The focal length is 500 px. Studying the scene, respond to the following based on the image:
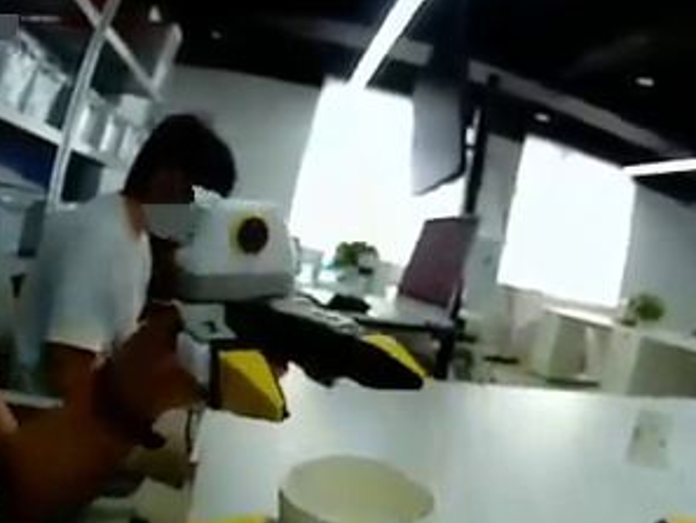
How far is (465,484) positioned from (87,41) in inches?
103.21

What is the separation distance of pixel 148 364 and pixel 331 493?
0.617 feet

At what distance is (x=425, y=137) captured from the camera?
1291mm

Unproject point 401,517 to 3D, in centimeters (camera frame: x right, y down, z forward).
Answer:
(2.2, 12.6, 22.2)

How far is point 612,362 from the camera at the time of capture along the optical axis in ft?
12.555

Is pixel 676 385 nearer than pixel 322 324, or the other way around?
pixel 322 324

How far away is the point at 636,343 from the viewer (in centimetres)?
349.6

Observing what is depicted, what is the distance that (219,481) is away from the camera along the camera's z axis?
42.7 cm

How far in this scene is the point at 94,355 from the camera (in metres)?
0.902

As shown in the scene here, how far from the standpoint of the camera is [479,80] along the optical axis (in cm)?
445.4

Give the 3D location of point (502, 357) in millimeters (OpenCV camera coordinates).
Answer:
(1752, 1097, 5392)

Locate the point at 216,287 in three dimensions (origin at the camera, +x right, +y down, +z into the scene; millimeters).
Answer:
(-83, 15, 304)

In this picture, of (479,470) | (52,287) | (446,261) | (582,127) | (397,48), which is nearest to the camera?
(479,470)

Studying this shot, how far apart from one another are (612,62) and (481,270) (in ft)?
8.913

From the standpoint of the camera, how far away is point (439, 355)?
1.189 meters

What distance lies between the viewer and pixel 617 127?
4443mm

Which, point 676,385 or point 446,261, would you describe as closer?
point 446,261

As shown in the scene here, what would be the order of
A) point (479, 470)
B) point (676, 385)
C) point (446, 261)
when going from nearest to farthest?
point (479, 470) → point (446, 261) → point (676, 385)

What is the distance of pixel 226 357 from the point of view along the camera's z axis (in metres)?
0.232

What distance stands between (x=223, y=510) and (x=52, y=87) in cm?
213.3

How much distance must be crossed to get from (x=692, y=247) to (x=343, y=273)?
539.8 centimetres

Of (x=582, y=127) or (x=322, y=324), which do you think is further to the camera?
(x=582, y=127)

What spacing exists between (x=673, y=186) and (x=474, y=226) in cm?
600.0
